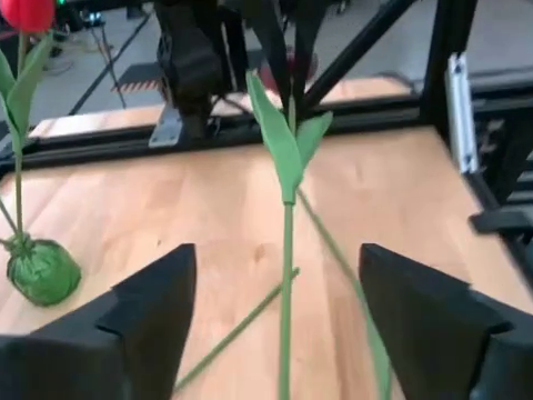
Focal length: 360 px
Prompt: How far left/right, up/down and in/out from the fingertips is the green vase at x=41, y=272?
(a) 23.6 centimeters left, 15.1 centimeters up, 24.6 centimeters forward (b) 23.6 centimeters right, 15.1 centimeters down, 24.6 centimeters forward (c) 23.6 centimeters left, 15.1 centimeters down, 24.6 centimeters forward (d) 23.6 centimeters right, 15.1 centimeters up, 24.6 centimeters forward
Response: (c) 23.6 centimeters left, 15.1 centimeters down, 24.6 centimeters forward

